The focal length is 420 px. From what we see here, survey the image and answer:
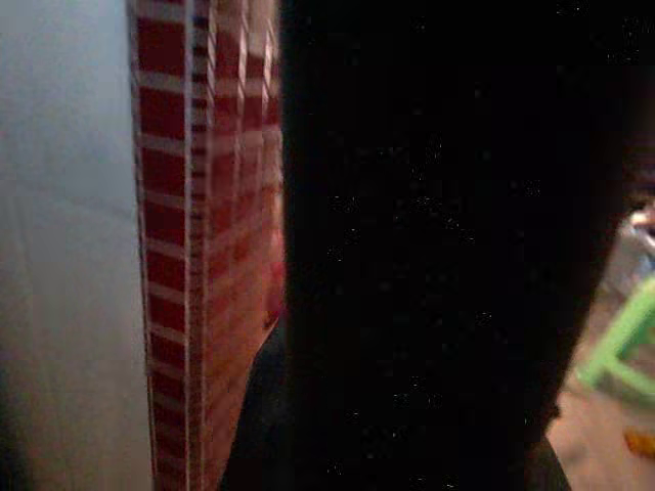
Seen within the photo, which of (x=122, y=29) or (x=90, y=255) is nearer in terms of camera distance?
(x=122, y=29)

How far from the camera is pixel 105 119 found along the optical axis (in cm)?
36.3

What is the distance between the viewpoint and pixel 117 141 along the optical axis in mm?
367

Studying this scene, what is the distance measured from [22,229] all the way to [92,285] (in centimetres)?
10.4

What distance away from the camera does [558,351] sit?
0.05m

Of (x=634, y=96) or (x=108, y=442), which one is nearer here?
(x=634, y=96)

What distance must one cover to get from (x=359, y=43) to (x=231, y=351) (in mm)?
466

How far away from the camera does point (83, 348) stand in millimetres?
506

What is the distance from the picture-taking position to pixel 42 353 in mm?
546

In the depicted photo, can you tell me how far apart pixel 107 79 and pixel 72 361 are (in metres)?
0.36

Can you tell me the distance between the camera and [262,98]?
36.1 centimetres

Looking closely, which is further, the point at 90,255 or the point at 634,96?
the point at 90,255

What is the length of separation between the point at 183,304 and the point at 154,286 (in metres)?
0.03

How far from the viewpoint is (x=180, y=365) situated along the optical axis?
434mm

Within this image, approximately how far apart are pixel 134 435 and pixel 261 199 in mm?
358

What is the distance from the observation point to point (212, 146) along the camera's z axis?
0.32 metres

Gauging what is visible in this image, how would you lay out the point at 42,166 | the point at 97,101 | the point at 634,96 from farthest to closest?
1. the point at 42,166
2. the point at 97,101
3. the point at 634,96

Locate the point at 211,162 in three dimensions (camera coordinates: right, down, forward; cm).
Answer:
(-8.9, -6.2, 33.0)

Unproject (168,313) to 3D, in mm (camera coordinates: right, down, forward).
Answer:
(-154, 71, 413)

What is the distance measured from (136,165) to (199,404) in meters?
0.26

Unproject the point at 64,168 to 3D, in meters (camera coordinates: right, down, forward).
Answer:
(-0.250, -0.071, 0.405)

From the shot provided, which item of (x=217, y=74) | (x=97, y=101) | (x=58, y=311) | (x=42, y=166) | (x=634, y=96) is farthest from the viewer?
(x=58, y=311)

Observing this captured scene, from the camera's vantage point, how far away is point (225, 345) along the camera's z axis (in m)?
0.45
